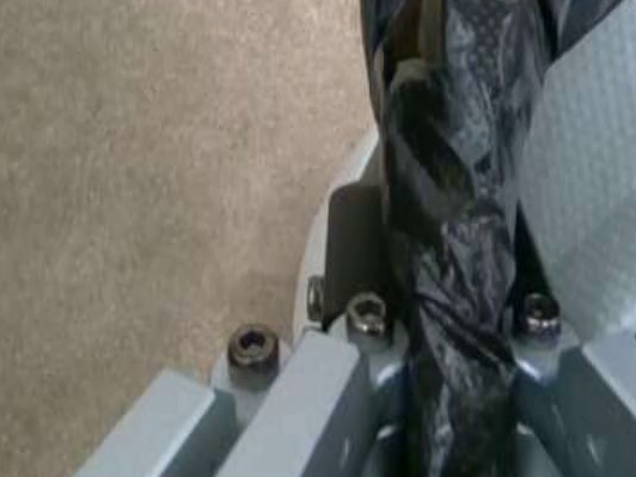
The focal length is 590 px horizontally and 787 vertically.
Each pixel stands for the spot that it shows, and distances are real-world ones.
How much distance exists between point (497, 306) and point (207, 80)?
344mm

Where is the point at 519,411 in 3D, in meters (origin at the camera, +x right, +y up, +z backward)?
(0.033, -0.021, -0.095)

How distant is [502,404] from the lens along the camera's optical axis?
0.297 ft

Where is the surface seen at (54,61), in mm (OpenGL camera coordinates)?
(-169, 86, -382)

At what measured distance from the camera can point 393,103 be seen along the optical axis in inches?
4.02

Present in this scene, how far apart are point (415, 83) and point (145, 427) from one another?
0.191ft

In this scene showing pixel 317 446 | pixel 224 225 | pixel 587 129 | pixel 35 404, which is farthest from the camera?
pixel 224 225

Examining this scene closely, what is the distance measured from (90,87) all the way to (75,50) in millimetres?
22

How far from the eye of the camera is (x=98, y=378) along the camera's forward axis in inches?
13.78

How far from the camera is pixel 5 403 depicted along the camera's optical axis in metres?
0.335

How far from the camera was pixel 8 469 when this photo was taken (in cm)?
32.9

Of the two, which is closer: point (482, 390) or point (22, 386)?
point (482, 390)

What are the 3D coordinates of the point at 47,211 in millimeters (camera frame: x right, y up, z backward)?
(-162, 13, -362)

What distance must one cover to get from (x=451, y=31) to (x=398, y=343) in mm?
40

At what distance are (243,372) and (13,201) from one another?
31.2 cm

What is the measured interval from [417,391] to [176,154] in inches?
12.72

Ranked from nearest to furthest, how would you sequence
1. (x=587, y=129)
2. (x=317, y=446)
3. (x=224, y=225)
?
(x=317, y=446), (x=587, y=129), (x=224, y=225)

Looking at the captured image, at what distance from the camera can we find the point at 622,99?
13.6 centimetres

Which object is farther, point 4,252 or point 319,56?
point 319,56

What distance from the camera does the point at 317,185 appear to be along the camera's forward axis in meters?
0.410

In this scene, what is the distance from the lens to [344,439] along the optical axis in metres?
0.084

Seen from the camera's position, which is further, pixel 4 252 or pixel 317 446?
pixel 4 252

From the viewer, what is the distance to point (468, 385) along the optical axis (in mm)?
90
